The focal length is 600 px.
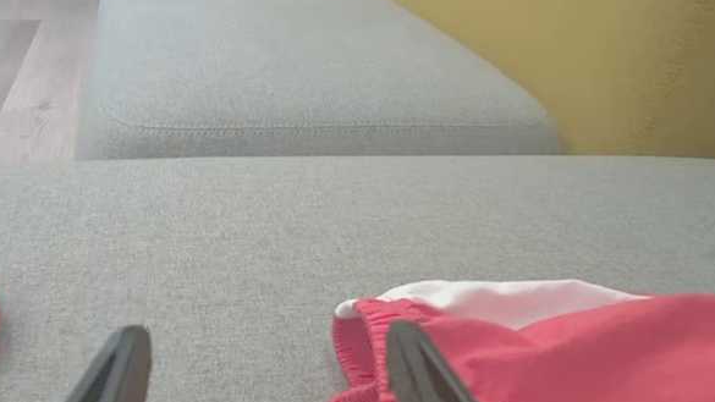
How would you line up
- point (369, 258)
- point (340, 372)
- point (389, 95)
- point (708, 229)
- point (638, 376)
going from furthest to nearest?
point (389, 95), point (708, 229), point (369, 258), point (340, 372), point (638, 376)

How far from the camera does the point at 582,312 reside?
0.26 metres

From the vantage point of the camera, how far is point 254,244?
1.121 feet

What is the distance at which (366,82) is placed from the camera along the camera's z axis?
0.72m

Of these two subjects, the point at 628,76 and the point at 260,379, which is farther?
the point at 628,76

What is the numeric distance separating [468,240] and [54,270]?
0.24 metres

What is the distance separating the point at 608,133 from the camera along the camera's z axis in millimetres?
781

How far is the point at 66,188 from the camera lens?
38.7 centimetres

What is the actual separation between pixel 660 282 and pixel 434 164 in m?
0.19

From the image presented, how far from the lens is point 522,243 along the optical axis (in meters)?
0.38

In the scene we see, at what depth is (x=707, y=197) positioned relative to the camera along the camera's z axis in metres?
0.49

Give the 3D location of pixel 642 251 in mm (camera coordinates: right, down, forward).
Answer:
(172, 32, 392)

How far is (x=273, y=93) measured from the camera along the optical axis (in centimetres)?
66.9

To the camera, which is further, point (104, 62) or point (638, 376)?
point (104, 62)

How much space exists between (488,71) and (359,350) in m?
0.67

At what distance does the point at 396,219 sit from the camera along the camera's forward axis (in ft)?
1.28

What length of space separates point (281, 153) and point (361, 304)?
16.80 inches

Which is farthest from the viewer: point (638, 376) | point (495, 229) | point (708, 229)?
point (708, 229)

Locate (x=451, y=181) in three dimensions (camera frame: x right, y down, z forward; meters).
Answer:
(0.067, -0.013, 0.461)

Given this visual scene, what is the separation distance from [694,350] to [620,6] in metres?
0.60

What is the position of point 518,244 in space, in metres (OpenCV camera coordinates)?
(0.096, 0.028, 0.377)

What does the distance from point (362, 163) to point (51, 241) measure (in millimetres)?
243
